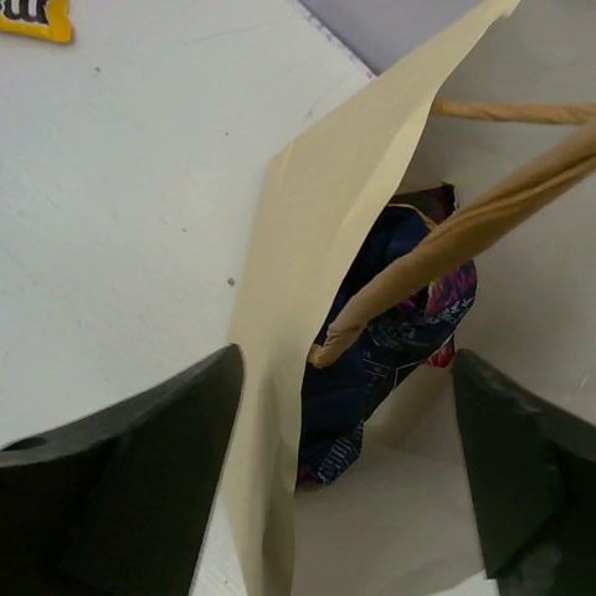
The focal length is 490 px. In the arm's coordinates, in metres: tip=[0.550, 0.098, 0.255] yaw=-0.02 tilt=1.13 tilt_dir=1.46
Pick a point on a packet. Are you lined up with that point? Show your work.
Packet: at (35, 24)
Going straight down, the gripper lands at: (302, 395)
Gap right in the picture ≈ -0.224 m
Gap up in the picture ≈ 0.283 m
Picture right, in the arm's axes = (cos(yaw), sin(yaw)) = (cos(-0.02), sin(-0.02)) = (1.000, -0.020)
Picture up, in the arm's axes = (-sin(yaw), cos(yaw)) = (0.020, 1.000)
Move = gap right × picture right + gap up × picture up = -0.224 × (1.000, -0.020) + 0.283 × (0.020, 1.000) = (-0.218, 0.287) m
New position = tip + move = (0.550, 0.098) + (-0.218, 0.287) = (0.332, 0.385) m
Distance to move = √((-0.218)² + 0.287²) = 0.360 m
Lined up (within 0.02 m)? 0.360 ≥ 0.02, so no
